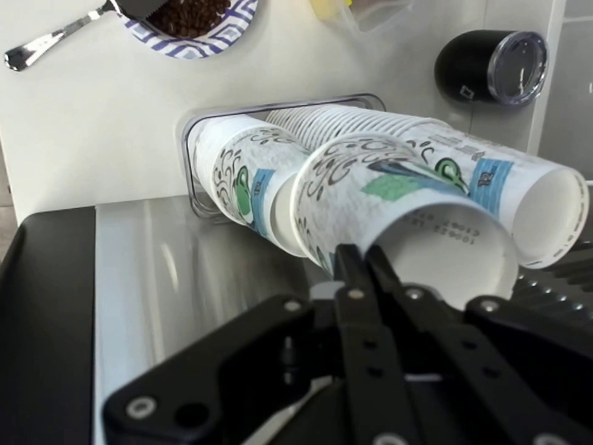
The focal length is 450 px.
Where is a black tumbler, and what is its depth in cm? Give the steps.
Location: (492, 62)
Opposite edges: (489, 102), (492, 30)
Size in pixels = sqrt((492 - 489)**2 + (102 - 30)**2) = 72 px
Real size ~ 8.1 cm
Depth = focal length * real size / size in pixels = 450 * 8.1 / 72 = 50.6 cm
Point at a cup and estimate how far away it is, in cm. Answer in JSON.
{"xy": [371, 199], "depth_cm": 17.3}
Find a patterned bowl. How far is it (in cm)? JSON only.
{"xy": [206, 45], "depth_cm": 46.2}
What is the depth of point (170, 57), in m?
0.484
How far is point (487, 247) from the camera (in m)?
0.175
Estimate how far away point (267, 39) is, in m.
0.514
